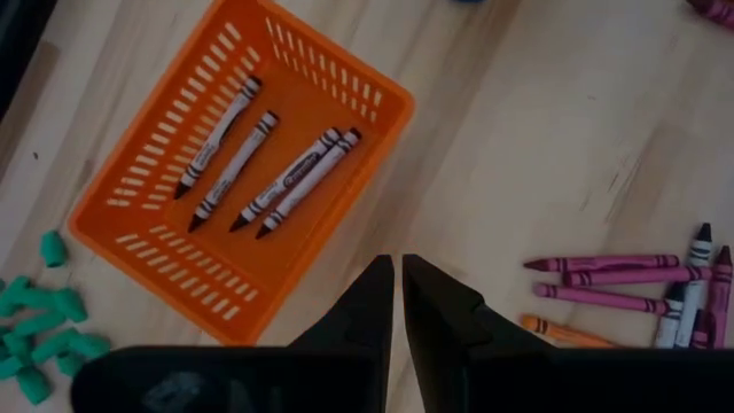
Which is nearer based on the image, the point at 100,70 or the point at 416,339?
the point at 416,339

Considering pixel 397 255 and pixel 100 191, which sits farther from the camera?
pixel 397 255

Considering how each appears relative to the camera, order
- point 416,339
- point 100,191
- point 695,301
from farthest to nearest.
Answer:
point 695,301 → point 100,191 → point 416,339

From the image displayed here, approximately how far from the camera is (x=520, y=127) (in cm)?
23.4

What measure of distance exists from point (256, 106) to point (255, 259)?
0.318 feet

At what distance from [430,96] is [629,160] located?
13.1 cm

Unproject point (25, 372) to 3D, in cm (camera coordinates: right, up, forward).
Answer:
(-21.8, -10.3, 23.4)

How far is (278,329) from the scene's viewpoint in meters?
0.24

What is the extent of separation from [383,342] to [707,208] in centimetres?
26.9

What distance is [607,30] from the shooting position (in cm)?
23.2

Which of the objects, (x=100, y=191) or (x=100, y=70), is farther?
(x=100, y=70)

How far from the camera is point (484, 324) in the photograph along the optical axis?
6.5cm

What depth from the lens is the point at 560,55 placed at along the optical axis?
23.3 cm

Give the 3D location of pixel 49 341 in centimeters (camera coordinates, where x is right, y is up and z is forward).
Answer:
(-20.4, -8.4, 23.5)

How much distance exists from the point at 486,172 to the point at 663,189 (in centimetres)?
11.1

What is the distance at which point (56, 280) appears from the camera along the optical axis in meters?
0.24

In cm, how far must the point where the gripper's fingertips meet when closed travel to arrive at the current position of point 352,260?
12.9

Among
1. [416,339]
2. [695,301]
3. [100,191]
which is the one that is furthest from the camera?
[695,301]

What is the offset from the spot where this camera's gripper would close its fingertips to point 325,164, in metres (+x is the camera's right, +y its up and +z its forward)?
(-0.037, 0.047, 0.118)

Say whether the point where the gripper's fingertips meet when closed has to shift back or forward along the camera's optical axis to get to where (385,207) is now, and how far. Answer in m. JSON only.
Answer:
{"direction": "forward", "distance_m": 0.126}

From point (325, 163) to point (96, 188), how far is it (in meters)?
0.12

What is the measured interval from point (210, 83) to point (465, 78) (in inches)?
6.00

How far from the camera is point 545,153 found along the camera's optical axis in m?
0.23

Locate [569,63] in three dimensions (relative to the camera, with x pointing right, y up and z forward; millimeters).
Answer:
(126, 92, 233)

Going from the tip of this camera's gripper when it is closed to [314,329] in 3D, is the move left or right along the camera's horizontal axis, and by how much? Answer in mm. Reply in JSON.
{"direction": "left", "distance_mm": 20}

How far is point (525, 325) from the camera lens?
9.06 inches

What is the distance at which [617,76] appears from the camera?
23.2 centimetres
